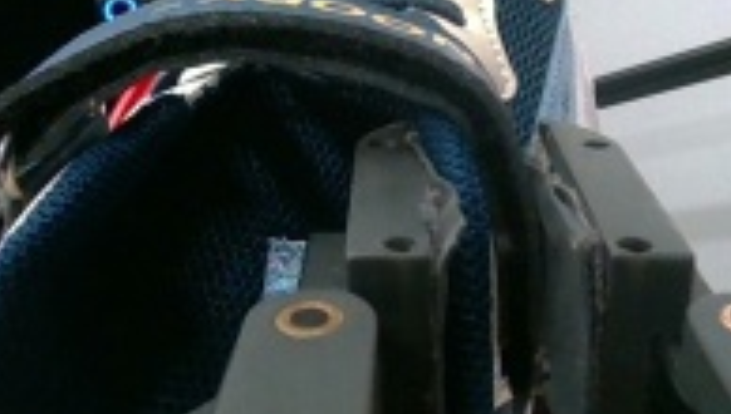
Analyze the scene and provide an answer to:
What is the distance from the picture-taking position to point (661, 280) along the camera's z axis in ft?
0.243

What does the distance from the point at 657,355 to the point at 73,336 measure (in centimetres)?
6.9

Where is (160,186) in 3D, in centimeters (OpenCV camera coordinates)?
(-2.8, -0.3, 11.6)

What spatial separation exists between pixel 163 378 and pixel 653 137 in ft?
5.696

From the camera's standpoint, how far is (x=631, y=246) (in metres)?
0.077

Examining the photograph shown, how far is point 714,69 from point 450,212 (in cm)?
104.7

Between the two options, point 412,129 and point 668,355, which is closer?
point 668,355

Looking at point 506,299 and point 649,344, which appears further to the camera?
point 506,299

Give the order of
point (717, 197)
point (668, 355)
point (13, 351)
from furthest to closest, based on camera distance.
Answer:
point (717, 197), point (13, 351), point (668, 355)

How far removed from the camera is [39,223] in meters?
0.096

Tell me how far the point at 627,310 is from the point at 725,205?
5.861ft

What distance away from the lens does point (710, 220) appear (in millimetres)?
1736

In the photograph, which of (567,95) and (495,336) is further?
(567,95)

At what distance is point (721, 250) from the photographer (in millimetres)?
1753

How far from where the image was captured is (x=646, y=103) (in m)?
1.694

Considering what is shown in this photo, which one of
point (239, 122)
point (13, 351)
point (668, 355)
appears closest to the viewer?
point (668, 355)

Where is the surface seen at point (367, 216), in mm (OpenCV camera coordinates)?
(0, 1, 84)

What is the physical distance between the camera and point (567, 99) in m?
0.139

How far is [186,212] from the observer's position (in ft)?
0.399

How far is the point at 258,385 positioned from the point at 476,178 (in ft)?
0.143

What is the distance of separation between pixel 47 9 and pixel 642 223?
1.520 meters

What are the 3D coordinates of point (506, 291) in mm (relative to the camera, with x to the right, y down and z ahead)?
(17, 10, 98)

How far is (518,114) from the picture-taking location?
0.130 metres
